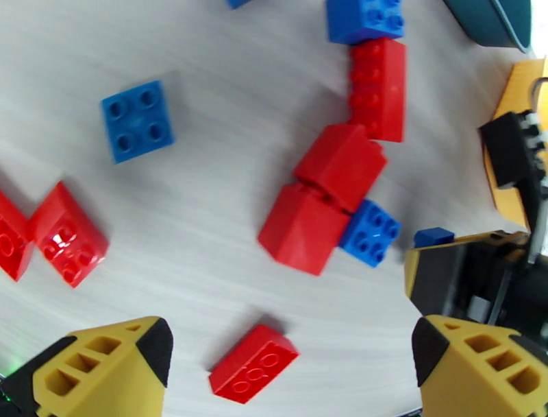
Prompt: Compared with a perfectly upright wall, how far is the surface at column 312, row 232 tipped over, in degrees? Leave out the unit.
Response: 88

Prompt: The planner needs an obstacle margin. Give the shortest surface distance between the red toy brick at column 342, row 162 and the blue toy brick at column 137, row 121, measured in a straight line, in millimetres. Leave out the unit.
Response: 71

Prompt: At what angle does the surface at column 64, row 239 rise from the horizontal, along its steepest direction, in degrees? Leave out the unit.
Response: 8

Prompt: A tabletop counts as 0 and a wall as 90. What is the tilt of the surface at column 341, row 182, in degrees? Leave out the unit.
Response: 8

